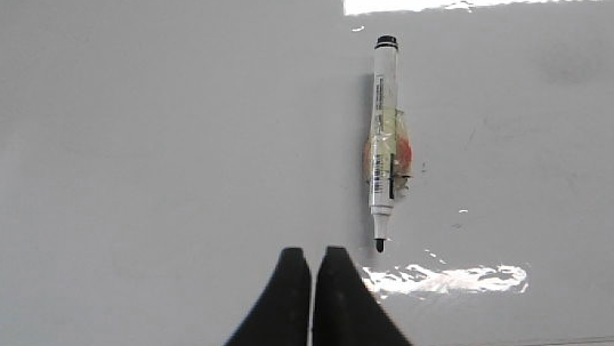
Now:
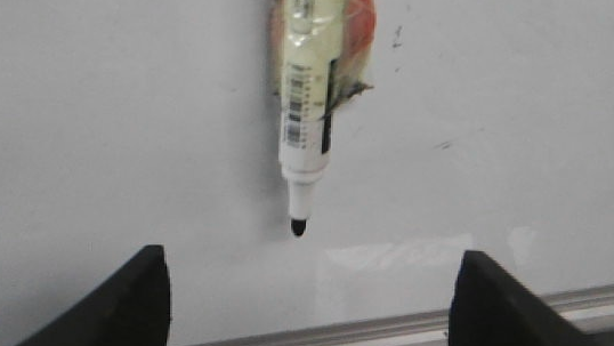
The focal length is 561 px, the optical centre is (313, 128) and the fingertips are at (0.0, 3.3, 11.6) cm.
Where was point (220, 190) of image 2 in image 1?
[338, 234]
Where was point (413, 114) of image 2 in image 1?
[437, 203]
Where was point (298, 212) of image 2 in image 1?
[379, 234]
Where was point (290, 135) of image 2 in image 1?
[375, 187]
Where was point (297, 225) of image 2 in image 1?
[379, 243]
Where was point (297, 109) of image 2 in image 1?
[377, 174]
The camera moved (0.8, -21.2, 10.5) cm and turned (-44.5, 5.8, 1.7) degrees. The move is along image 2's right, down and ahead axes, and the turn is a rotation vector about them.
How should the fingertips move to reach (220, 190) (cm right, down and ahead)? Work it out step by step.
Match in image 1: (338, 234)
Lens distortion: small
Corrected for the turn = (338, 234) rotated by (44.5, -5.8, -1.7) degrees = (273, -248)
Disparity in y = -248 - 190 = -438 px
Pixels from centre = -248 - 128 = -376 px
Depth = (focal length * move down - pixels from centre * move ahead) / disparity = (561 * (-21.2) - (-376) * 10.5) / (-438) = (-11893.2 - (-3948)) / (-438) = -7945.2 / (-438) = 18.1 cm
Right of the camera = (x - centre x) * depth / focal length = (220 - 313) * 18.1 / 561 = -3.0 cm
Down from the camera = (y - centre y) * depth / focal length = (190 - 128) * 18.1 / 561 = 2.0 cm
Offset = (right, down, depth) - fingertips = (-3.0, 2.0, 18.1) - (0.0, 3.3, 11.6) = (-3.0, -1.3, 6.5) cm
Between the fingers? no
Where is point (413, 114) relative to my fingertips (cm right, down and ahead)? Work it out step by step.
Match in image 1: (437, 203)
Lens distortion: small
Corrected for the turn = (437, 203) rotated by (44.5, -5.8, -1.7) degrees = (393, -294)
Disparity in y = -294 - 114 = -408 px
Pixels from centre = -294 - 128 = -422 px
Depth = (focal length * move down - pixels from centre * move ahead) / disparity = (561 * (-21.2) - (-422) * 10.5) / (-408) = (-11893.2 - (-4431)) / (-408) = -7462.2 / (-408) = 18.3 cm
Right of the camera = (x - centre x) * depth / focal length = (413 - 313) * 18.3 / 561 = 3.3 cm
Down from the camera = (y - centre y) * depth / focal length = (114 - 128) * 18.3 / 561 = -0.5 cm
Offset = (right, down, depth) - fingertips = (3.3, -0.5, 18.3) - (0.0, 3.3, 11.6) = (3.3, -3.8, 6.7) cm
Between the fingers? no
